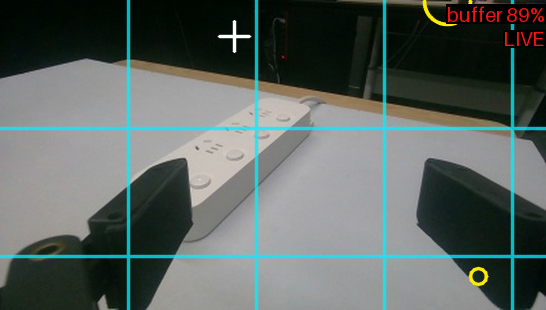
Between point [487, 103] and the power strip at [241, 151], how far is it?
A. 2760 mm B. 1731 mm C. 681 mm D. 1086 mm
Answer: B
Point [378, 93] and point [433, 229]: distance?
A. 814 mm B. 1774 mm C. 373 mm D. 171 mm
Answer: B
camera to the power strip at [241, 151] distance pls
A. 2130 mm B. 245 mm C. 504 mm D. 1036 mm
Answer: B
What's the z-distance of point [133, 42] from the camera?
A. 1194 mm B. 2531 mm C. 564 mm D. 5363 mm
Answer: A
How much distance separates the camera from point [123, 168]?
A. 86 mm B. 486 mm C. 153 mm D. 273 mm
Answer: D
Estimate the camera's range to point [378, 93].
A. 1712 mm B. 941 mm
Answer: A
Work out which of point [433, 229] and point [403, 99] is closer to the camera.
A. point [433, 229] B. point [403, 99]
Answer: A
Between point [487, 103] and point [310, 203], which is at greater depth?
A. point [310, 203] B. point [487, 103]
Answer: B
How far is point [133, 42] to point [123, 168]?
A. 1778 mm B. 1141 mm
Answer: B
